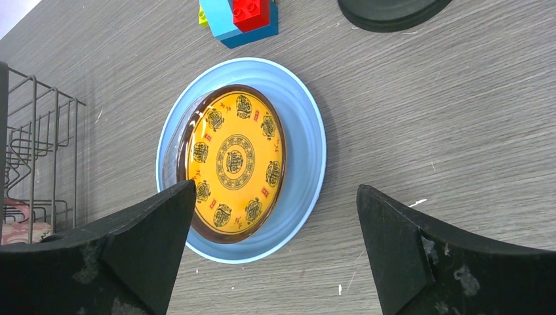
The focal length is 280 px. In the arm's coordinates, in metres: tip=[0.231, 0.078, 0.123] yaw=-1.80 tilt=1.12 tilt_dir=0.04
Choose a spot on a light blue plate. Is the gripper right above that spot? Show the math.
Light blue plate: pixel (258, 72)
Going straight down, the gripper lands at: (338, 196)
Gap right in the image ≈ -0.068 m
Gap up in the image ≈ 0.121 m
Image right, in the arm's axes = (cos(yaw), sin(yaw)) = (cos(-1.80), sin(-1.80)) = (-0.227, -0.974)
Image up, in the arm's axes = (-sin(yaw), cos(yaw)) = (0.974, -0.227)
Move = gap right · image right + gap up · image up = -0.068 · (-0.227, -0.974) + 0.121 · (0.974, -0.227) = (0.133, 0.039) m
Goal = tip + move = (0.231, 0.078) + (0.133, 0.039) = (0.364, 0.117) m
Distance to move = √(0.133² + 0.039²) = 0.139 m
Lined up (within 0.02 m)? 0.139 ≥ 0.02, so no
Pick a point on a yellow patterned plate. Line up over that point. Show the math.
Yellow patterned plate: pixel (232, 147)
Going straight down, the gripper lands at: (338, 196)
Gap right in the image ≈ -0.100 m
Gap up in the image ≈ 0.050 m
Image right, in the arm's axes = (cos(yaw), sin(yaw)) = (cos(-1.80), sin(-1.80)) = (-0.227, -0.974)
Image up, in the arm's axes = (-sin(yaw), cos(yaw)) = (0.974, -0.227)
Move = gap right · image right + gap up · image up = -0.100 · (-0.227, -0.974) + 0.050 · (0.974, -0.227) = (0.071, 0.086) m
Goal = tip + move = (0.231, 0.078) + (0.071, 0.086) = (0.302, 0.164) m
Distance to move = √(0.071² + 0.086²) = 0.112 m
Lined up to begin with (within 0.02 m)? 0.112 ≥ 0.02, so no
